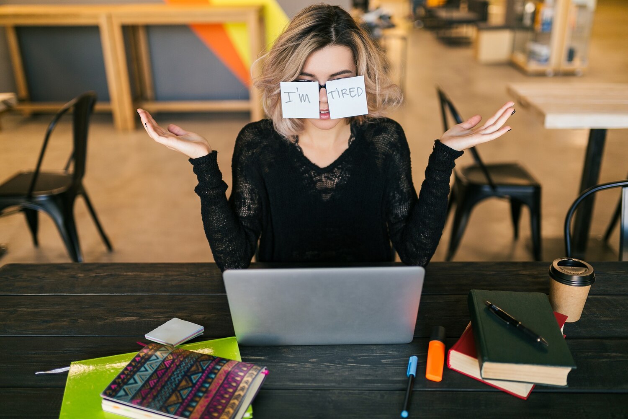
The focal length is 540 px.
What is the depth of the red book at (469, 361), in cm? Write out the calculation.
Edges: (448, 350), (534, 388)
Real span ≈ 15.7 cm
Span in pixels = √((534 - 448)² + (388 - 350)²) = 94 px
Depth = focal length · real span / span in pixels = 540 · 15.7 / 94 = 90.2 cm
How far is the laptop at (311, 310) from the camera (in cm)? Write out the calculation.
Edges: (228, 306), (420, 304)
Real span ≈ 32.0 cm
Span in pixels = √((420 - 228)² + (306 - 304)²) = 192 px
Depth = focal length · real span / span in pixels = 540 · 32.0 / 192 = 90.0 cm
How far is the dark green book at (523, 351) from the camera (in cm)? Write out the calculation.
Edges: (477, 359), (573, 359)
Real span ≈ 15.2 cm
Span in pixels = 573 - 477 = 96 px
Depth = focal length · real span / span in pixels = 540 · 15.2 / 96 = 85.5 cm
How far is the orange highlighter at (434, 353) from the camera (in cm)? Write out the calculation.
Edges: (439, 325), (433, 381)
Real span ≈ 9.6 cm
Span in pixels = √((439 - 433)² + (381 - 325)²) = 56 px
Depth = focal length · real span / span in pixels = 540 · 9.6 / 56 = 92.6 cm
